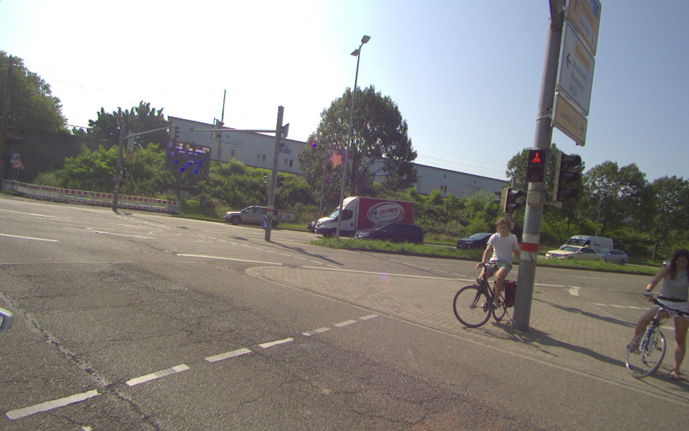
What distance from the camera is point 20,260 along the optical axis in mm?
6582

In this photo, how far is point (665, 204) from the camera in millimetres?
47951

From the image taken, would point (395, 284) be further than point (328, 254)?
No

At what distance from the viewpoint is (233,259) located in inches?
398

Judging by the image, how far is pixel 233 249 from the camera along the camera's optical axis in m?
12.3

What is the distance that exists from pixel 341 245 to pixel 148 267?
11147 mm

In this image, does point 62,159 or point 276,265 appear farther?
point 62,159

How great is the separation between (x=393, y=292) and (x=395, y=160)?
2553 cm

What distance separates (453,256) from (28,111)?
263ft

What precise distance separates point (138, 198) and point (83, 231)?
19.1 metres

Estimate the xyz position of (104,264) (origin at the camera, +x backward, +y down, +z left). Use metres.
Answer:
(-7.22, 0.77, 4.93)

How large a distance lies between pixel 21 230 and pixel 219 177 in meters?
27.6

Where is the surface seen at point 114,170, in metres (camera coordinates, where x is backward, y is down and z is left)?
(-32.98, -4.91, 21.59)

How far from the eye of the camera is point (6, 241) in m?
8.40

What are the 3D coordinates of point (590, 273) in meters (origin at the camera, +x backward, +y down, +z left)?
(-21.55, 2.82, -14.86)

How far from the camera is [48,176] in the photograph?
31.6 meters

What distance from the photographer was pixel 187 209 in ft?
102

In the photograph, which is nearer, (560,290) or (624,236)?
(560,290)

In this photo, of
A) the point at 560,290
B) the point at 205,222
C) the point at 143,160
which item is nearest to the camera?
the point at 560,290

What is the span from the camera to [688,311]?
4792 millimetres

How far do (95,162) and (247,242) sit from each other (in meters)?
25.9

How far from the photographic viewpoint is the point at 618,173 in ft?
148

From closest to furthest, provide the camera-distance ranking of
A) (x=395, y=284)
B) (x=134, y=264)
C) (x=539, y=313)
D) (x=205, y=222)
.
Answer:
1. (x=134, y=264)
2. (x=539, y=313)
3. (x=395, y=284)
4. (x=205, y=222)
